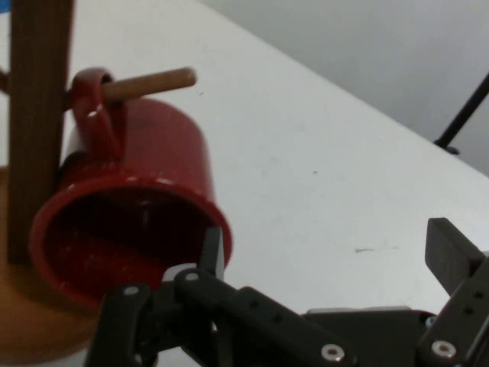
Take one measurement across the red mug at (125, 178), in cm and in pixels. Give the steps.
Real size ≈ 8.9 cm
Edges: (48, 200), (208, 155)
Apparent size = √((208 - 48)² + (200 - 155)²) = 166 px
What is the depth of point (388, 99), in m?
1.08
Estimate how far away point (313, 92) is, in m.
0.60
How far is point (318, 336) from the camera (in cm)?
9.9
